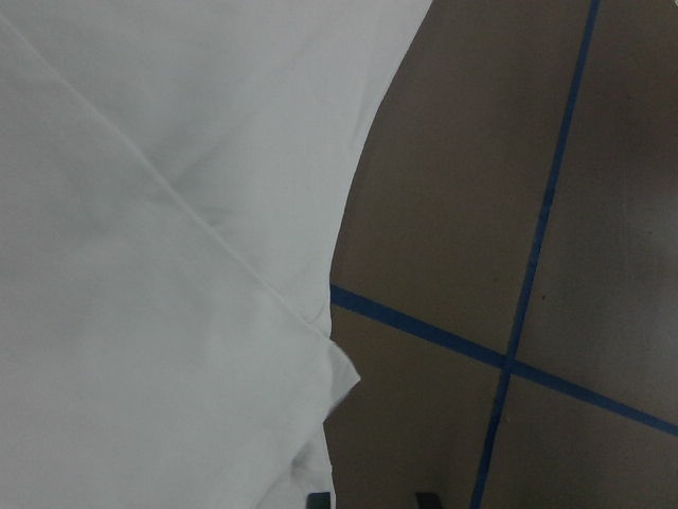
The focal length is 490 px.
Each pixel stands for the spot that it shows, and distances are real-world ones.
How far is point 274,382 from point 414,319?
0.327 ft

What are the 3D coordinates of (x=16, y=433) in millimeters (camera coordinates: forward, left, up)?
(189, 125, -68)

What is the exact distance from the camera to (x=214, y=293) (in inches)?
9.16

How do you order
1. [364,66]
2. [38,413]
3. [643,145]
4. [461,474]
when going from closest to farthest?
[38,413] → [364,66] → [461,474] → [643,145]

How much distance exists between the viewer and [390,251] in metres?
0.29

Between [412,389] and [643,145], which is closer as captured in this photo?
[412,389]

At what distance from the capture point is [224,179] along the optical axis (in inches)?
9.28

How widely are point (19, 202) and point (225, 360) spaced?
0.356ft

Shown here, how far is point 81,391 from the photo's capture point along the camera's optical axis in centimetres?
20.1

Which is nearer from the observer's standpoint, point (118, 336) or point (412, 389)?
point (118, 336)

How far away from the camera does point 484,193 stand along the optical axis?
1.112 ft

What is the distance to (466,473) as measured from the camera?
32.5 centimetres

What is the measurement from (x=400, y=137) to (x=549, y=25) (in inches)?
7.29

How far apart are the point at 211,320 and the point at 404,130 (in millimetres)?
162

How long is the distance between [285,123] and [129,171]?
0.266 feet

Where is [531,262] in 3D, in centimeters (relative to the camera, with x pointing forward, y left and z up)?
(36.5, -14.2, -0.4)

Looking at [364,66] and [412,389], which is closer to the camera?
[364,66]

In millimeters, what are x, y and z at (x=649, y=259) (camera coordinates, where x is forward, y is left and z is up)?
(463, -292, -2)

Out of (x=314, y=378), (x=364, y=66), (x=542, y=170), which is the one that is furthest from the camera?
(x=542, y=170)

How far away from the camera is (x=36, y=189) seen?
0.637 feet

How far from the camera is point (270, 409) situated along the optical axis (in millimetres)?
246

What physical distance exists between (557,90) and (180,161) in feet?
1.00

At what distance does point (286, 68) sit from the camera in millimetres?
255
